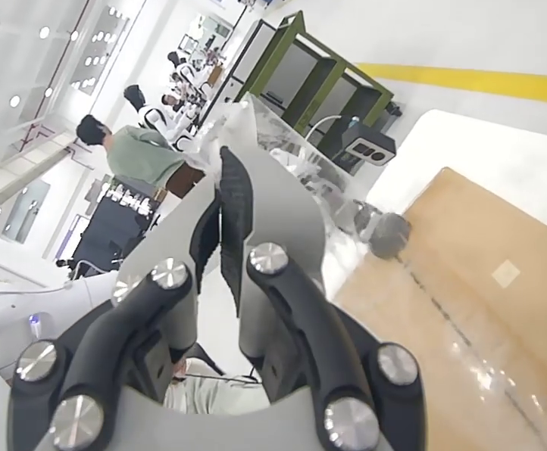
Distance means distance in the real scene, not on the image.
est. distance the spot at pixel (404, 213) to the spot at pixel (417, 268): 0.08 metres.
camera range to the spot at pixel (404, 213): 0.48 metres.
lens-to-spot at pixel (261, 40) distance: 2.00 metres.
the spot at pixel (115, 72) camera depth: 6.22 metres.
